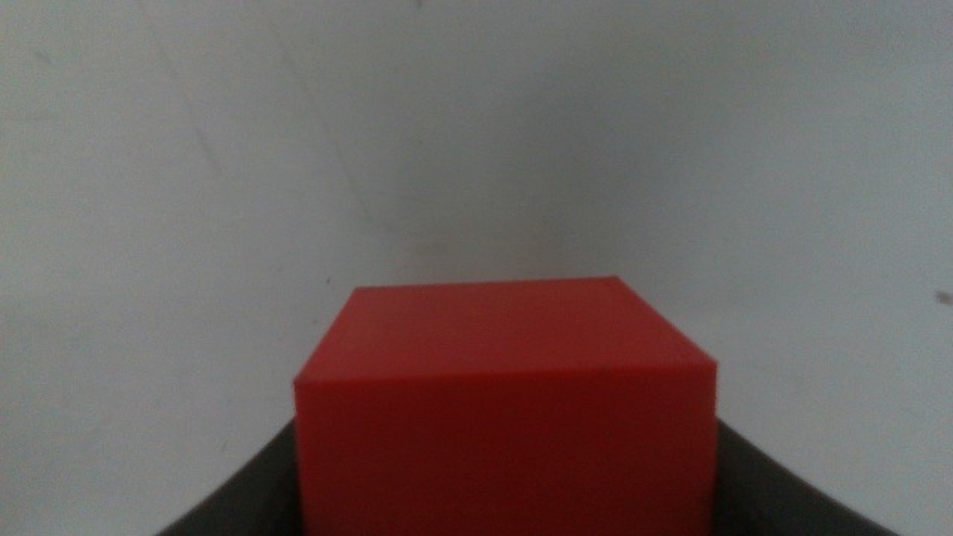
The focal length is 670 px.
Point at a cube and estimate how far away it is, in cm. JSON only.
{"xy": [504, 402], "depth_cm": 8.8}
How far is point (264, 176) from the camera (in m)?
0.161
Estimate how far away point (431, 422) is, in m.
0.088
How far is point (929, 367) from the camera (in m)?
0.184
